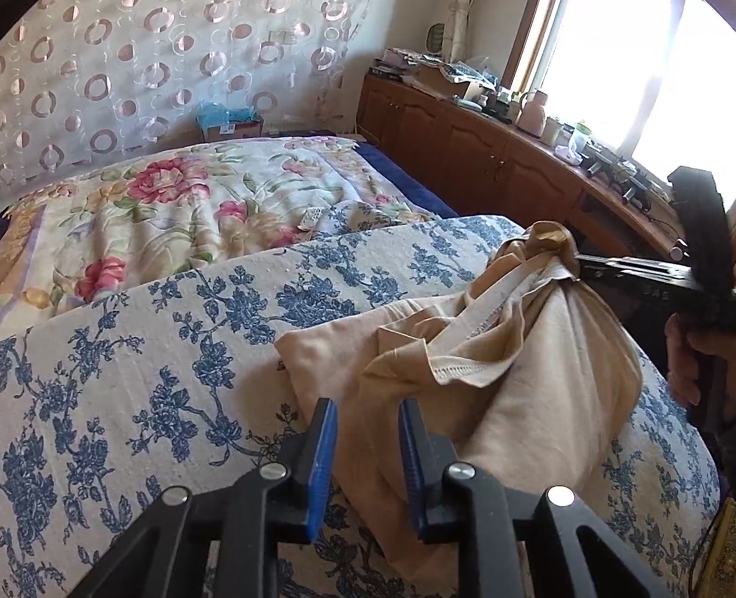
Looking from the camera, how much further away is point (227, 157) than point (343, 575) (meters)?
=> Approximately 0.856 m.
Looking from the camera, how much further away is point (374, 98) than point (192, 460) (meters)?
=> Approximately 1.653 m.
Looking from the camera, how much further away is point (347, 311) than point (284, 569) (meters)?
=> Approximately 0.118 m.
